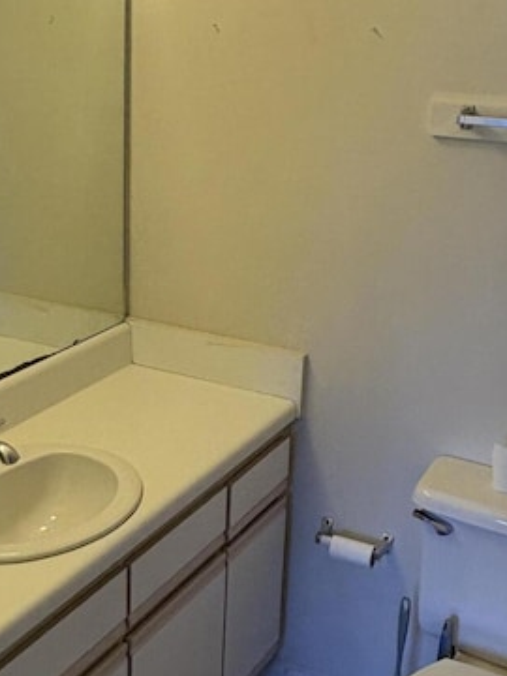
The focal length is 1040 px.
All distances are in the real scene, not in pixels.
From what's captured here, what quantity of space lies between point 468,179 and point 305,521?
3.06 ft

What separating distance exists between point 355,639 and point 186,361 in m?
0.80

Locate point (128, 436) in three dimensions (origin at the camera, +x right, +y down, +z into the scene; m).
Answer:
(-0.27, 0.21, 2.25)

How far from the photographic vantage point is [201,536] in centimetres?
212

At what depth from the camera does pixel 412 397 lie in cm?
236

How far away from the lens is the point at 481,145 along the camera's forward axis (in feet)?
6.97

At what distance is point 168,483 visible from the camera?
203 cm

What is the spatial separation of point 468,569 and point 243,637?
1.79 feet

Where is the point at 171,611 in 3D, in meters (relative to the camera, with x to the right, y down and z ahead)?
(-0.16, 0.54, 2.06)

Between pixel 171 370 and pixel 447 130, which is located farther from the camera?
pixel 171 370

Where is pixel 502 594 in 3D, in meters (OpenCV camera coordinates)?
(0.52, 0.53, 2.22)

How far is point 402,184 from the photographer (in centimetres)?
223

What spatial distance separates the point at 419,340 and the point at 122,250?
77 centimetres

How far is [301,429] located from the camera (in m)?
2.51

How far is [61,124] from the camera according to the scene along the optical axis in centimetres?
235

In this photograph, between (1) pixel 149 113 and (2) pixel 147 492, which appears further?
(1) pixel 149 113

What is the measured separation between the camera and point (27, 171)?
91.1 inches

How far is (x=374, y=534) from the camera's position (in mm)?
2492

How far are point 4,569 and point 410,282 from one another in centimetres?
108

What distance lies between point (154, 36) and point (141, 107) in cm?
17

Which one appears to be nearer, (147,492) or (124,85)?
(147,492)
